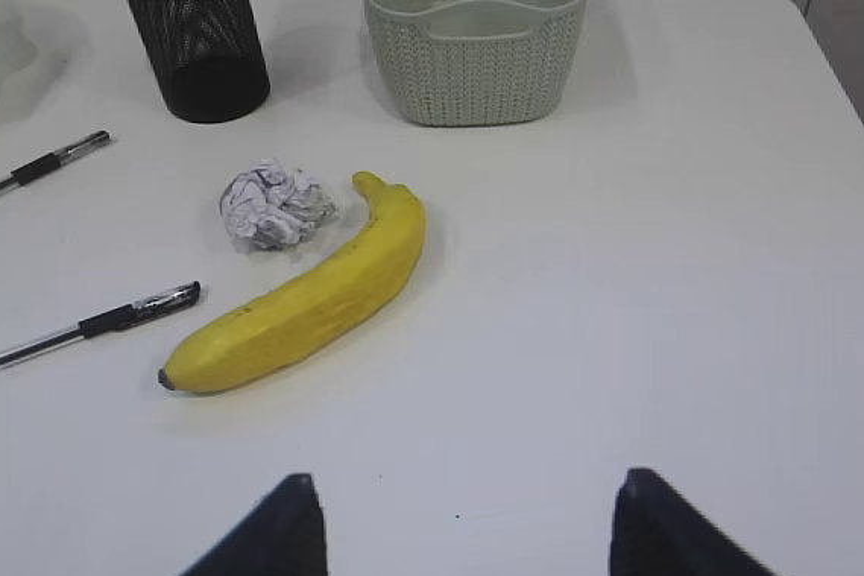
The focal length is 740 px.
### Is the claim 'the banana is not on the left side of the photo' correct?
No

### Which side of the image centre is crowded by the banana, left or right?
Left

